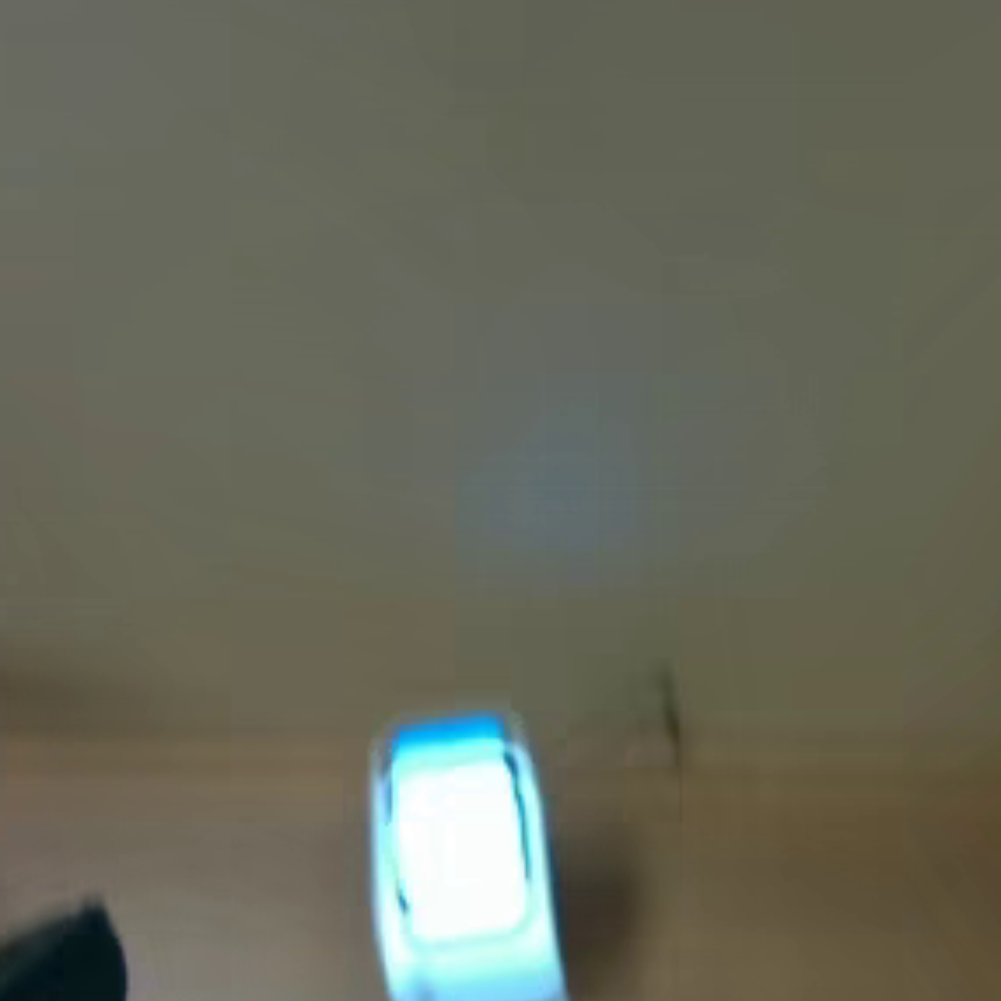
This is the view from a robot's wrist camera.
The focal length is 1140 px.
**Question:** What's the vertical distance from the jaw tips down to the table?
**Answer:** approx. 45.6 centimetres

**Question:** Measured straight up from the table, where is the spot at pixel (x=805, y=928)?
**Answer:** approx. 0.0 centimetres

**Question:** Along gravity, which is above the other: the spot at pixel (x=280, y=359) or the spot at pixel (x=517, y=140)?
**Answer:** the spot at pixel (x=517, y=140)

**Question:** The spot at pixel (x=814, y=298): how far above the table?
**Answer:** approx. 31.2 centimetres

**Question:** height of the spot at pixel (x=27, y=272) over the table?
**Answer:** approx. 35.7 centimetres

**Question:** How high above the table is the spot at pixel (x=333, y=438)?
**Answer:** approx. 24.9 centimetres

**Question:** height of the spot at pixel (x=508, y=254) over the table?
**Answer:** approx. 34.6 centimetres

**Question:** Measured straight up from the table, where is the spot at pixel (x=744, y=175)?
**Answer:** approx. 37.4 centimetres

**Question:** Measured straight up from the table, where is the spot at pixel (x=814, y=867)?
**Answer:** approx. 0.0 centimetres

